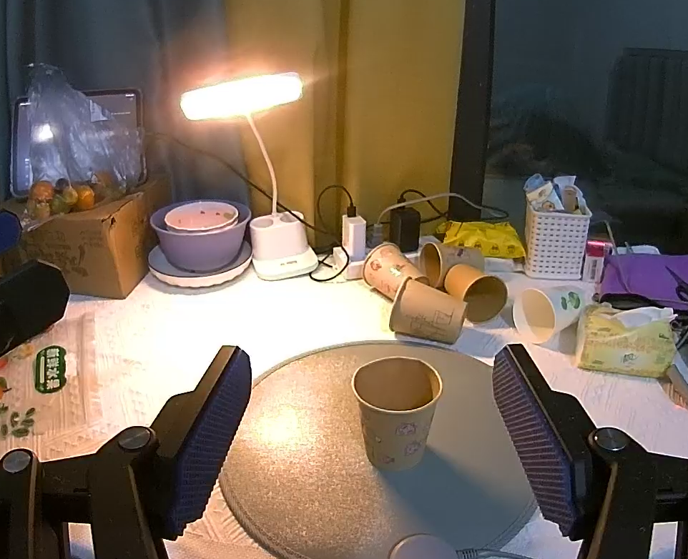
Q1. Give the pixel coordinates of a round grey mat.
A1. x=307, y=496

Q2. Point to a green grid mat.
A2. I can't see the green grid mat here.

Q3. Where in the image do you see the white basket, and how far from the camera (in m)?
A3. x=557, y=235, 0.64 m

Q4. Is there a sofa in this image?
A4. no

